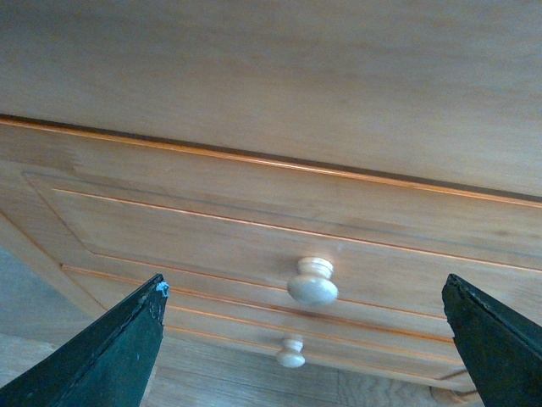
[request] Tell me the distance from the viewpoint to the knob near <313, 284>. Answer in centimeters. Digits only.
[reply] 15.9
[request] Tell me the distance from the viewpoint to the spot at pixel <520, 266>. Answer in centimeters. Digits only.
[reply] 14.1
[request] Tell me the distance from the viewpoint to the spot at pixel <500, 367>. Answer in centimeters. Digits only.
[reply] 7.7
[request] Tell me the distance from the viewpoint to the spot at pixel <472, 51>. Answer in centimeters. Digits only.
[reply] 7.5
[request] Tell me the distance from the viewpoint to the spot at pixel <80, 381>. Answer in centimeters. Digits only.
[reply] 6.4
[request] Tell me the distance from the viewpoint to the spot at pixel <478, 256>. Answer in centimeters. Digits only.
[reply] 14.1
